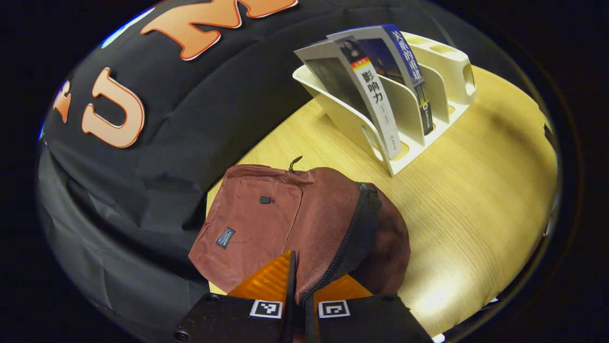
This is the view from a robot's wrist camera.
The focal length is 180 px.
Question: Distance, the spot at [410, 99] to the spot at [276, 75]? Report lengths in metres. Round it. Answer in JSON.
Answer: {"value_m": 0.40}

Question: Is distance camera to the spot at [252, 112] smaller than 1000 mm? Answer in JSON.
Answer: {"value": true}

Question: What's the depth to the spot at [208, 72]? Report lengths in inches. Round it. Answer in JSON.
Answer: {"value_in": 13}

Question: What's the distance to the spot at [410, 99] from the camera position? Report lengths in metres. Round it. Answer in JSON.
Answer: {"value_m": 0.19}

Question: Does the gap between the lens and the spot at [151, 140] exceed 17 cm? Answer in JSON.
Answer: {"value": true}

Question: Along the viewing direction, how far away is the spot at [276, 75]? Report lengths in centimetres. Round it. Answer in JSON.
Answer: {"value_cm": 44}

